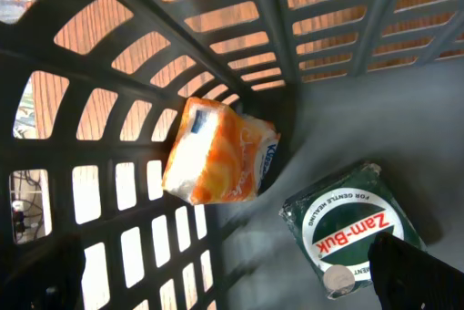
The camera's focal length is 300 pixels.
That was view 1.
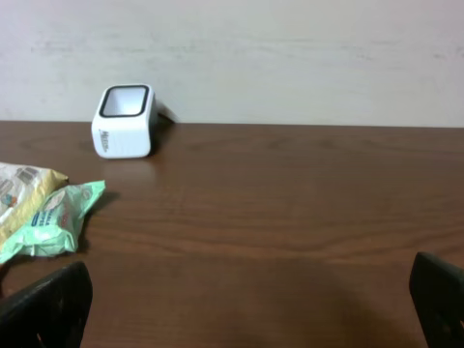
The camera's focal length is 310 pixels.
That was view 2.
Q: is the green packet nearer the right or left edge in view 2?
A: left
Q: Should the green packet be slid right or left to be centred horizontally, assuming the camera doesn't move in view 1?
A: left
